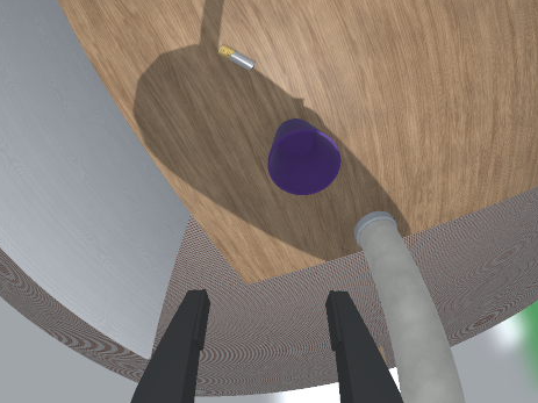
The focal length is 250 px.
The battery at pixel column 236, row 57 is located 29 cm from the end effector's fingertips.
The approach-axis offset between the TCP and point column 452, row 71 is 29 cm.
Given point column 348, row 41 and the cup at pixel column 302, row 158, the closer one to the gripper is the cup at pixel column 302, row 158.
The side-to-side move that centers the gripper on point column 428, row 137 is 27 cm right.
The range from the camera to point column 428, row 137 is 34 cm.
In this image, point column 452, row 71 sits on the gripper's right.
